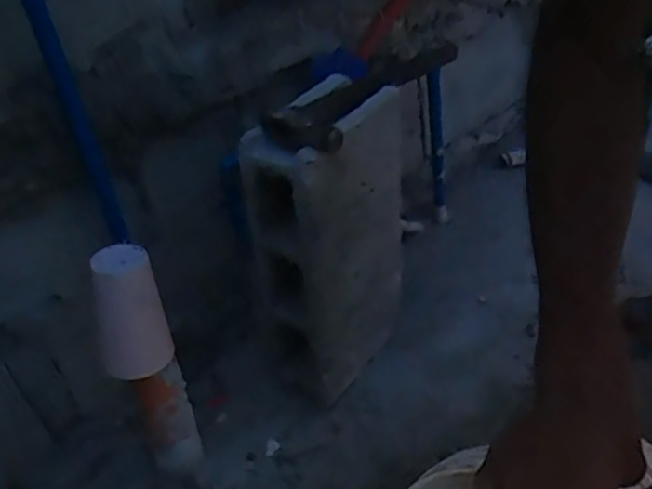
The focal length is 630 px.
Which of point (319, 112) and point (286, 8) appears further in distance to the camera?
point (286, 8)

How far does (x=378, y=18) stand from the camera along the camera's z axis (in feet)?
3.177

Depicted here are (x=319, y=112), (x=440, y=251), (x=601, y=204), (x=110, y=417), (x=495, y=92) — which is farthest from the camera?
(x=495, y=92)

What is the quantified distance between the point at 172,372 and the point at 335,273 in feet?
0.732

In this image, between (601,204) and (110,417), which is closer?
(601,204)

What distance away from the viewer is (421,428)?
2.739ft

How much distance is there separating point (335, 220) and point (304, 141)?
0.119m

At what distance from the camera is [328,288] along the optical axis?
779 millimetres

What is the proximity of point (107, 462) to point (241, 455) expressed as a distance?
0.607 feet

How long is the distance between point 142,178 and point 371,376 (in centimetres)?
41.4

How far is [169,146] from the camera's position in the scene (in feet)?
2.591

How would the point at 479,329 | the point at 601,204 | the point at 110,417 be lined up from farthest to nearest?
1. the point at 479,329
2. the point at 110,417
3. the point at 601,204

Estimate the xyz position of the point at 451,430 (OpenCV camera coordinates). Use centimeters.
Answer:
(16.3, 24.3, 82.6)

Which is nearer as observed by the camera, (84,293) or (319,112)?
(319,112)

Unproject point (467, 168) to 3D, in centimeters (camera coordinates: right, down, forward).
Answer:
(29.2, -15.7, 131.1)

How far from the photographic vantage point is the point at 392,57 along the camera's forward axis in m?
1.006

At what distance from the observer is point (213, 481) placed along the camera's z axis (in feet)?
2.589

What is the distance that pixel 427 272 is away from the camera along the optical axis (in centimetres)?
105.4

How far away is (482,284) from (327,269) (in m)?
0.358

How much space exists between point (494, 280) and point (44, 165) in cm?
68.1

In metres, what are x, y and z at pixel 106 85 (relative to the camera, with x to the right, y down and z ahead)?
(-0.246, -0.179, 0.711)

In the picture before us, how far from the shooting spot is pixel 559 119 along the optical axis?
0.409 meters

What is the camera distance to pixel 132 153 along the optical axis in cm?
74.9
